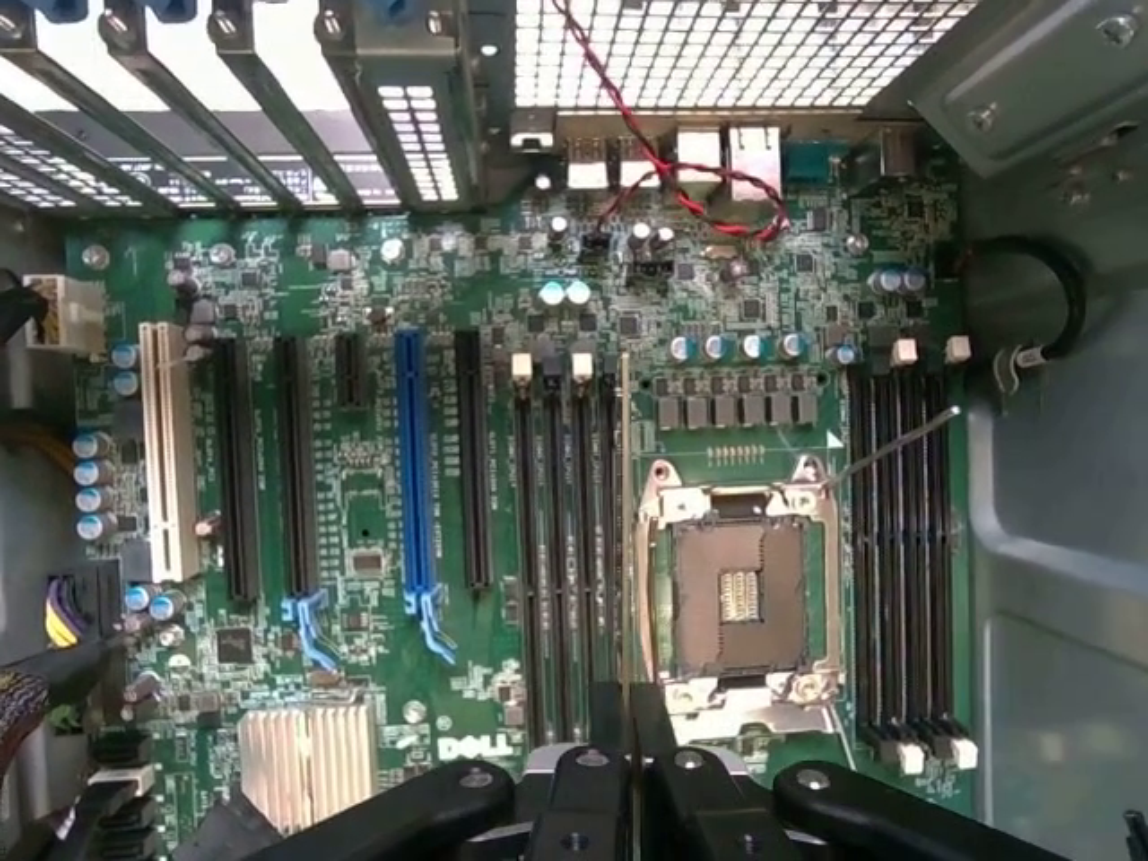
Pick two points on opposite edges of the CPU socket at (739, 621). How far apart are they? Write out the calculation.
Actual span: about 8.7 cm
Edge pixels: (734, 487), (744, 727)
Span in the image = sqrt((744 - 734)^2 + (727 - 487)^2) = 240 px
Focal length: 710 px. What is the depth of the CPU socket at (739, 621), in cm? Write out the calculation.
Distance from the camera = focal length * actual span / span in the image = 710 * 8.7 / 240 = 25.7 cm
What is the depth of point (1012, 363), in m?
0.244
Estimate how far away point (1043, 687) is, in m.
0.238
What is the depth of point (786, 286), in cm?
26.4
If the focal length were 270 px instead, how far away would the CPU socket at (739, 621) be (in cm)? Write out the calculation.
Distance from the camera = focal length * actual span / span in the image = 270 * 8.7 / 240 = 9.8 cm
